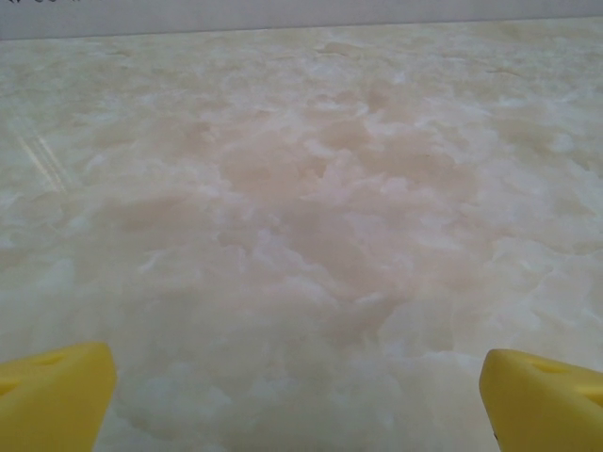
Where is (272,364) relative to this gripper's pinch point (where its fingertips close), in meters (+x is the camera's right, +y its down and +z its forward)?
(-0.011, 0.025, 0.069)

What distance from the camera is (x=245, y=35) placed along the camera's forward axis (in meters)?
0.389

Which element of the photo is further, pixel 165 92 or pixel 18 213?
pixel 165 92

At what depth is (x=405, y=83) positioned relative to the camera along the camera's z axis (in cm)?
31.8

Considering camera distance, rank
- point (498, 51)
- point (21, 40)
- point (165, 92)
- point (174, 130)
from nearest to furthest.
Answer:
1. point (174, 130)
2. point (165, 92)
3. point (498, 51)
4. point (21, 40)

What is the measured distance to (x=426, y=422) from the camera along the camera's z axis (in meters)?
0.146

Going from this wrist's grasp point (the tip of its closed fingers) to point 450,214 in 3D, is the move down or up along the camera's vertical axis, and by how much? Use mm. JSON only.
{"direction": "up", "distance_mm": 43}

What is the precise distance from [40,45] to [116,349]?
377mm

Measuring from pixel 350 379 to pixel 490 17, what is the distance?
1.414ft

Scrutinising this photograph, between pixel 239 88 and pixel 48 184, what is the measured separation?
0.165 meters

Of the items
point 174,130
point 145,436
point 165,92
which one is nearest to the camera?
point 145,436

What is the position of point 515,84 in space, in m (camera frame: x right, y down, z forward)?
(0.189, -0.124, 0.314)

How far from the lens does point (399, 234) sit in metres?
0.208

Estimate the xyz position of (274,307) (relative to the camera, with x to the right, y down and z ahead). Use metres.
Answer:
(-0.010, 0.038, 0.181)

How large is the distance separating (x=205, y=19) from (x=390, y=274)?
344 mm

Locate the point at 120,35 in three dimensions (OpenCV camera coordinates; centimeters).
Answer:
(-18.3, -20.3, 38.4)

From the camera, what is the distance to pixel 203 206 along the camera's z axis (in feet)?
0.742

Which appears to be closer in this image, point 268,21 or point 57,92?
point 57,92

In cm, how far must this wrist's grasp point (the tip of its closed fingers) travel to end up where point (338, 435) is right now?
7.0

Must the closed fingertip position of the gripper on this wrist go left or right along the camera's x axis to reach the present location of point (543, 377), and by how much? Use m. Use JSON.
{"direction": "right", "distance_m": 0.049}

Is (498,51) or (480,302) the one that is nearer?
(480,302)

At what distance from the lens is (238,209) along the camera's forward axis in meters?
0.224

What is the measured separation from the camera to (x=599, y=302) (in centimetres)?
17.8

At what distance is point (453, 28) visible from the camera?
39.2 centimetres

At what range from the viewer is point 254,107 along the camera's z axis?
0.973ft

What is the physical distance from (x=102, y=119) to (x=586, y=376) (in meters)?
0.325

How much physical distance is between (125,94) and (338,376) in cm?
28.9
